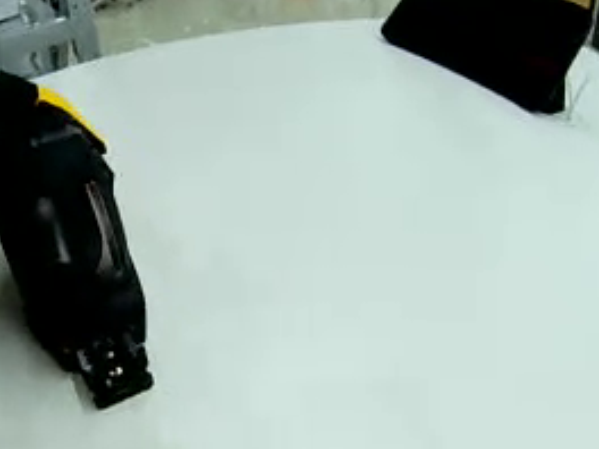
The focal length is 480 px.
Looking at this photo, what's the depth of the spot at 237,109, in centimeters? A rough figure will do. Around 36 cm.
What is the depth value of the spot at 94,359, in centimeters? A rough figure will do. Around 16 cm.
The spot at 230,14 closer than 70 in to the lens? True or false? False.
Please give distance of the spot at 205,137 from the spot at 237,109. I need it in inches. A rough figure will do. Around 2 in.
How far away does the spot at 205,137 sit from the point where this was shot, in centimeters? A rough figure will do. Around 33 cm.
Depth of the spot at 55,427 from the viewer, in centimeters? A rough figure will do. Around 15 cm.
